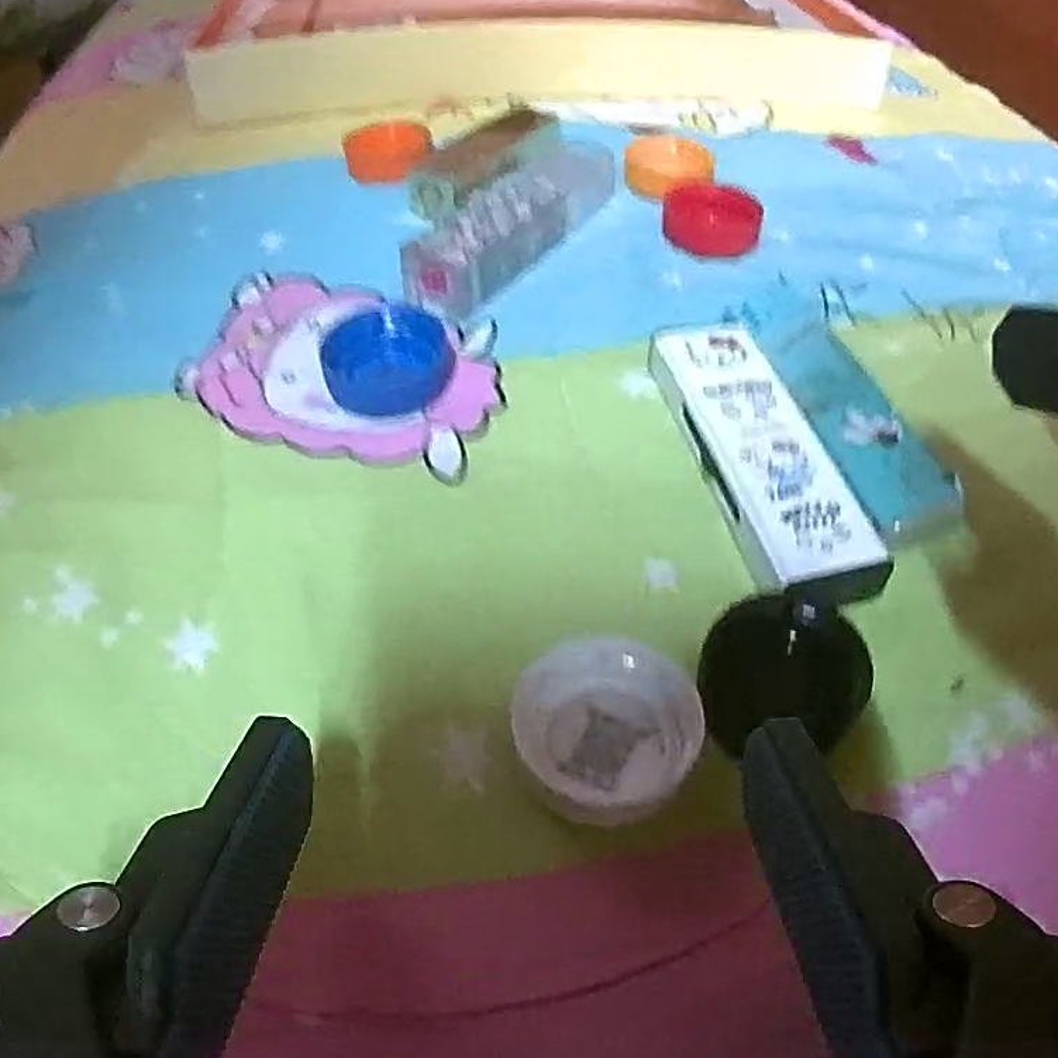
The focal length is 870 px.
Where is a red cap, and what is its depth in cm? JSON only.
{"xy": [713, 219], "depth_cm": 25.0}
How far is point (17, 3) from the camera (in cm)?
147.0
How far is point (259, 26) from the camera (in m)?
0.409
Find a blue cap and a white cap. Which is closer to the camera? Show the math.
Blue cap: at (385, 359), depth ≈ 19.8 cm
White cap: at (606, 745), depth ≈ 13.8 cm
Depths: 13.8 < 19.8
Closer to the camera: white cap
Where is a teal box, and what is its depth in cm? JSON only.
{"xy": [874, 417], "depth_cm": 18.7}
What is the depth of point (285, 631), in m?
0.157
